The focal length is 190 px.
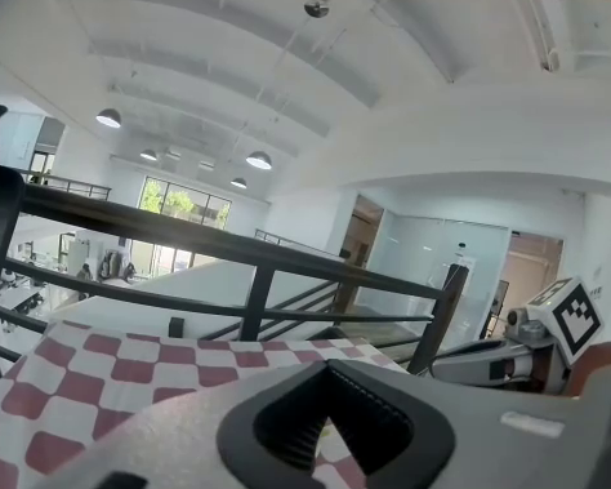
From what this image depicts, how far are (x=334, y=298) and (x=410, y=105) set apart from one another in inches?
122.52

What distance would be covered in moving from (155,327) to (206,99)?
4683 mm

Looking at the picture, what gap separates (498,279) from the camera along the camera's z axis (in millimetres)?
2321

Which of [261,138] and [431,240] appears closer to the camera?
[431,240]

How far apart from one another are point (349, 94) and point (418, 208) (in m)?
2.551

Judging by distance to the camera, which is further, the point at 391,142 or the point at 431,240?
the point at 431,240

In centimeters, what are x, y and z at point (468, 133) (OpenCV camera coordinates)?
(173.9, -128.1, 161.1)

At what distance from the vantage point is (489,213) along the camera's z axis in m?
2.429

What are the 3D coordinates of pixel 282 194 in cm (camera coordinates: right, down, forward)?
(-64.8, -144.6, 557.3)

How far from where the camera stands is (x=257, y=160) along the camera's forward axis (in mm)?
3728

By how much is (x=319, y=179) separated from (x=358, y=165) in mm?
1179

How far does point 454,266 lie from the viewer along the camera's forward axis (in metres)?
1.463

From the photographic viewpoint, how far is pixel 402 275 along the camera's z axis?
3928 millimetres

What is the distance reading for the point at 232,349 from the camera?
1.525ft

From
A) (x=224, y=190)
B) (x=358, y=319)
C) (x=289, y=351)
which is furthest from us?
(x=224, y=190)

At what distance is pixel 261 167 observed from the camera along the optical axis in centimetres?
392.6

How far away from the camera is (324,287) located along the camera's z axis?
8.358 ft

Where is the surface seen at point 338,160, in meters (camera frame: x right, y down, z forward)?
(0.620, -1.646, 3.674)

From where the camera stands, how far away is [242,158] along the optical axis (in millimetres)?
5990

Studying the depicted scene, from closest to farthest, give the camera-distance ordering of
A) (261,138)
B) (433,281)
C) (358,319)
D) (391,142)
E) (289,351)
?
(289,351) → (358,319) → (391,142) → (433,281) → (261,138)

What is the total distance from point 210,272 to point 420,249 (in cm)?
387.2

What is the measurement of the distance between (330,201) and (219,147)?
13.707 feet

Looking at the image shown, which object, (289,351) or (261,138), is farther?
(261,138)
